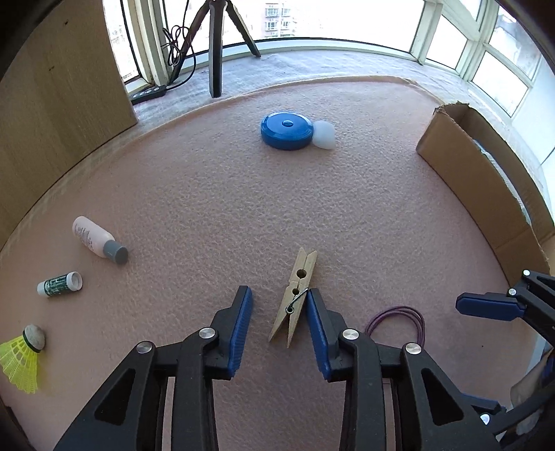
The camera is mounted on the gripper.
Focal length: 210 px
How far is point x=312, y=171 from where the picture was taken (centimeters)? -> Its depth is about 17.2 cm.
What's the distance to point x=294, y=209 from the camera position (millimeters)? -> 155 mm from the camera.
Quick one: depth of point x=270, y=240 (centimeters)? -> Somewhere near 14.4 cm.
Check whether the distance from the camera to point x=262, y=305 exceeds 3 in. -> Yep
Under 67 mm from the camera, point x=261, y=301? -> Nope
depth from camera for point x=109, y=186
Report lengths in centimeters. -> Point x=109, y=186 sits about 16.3 cm away.
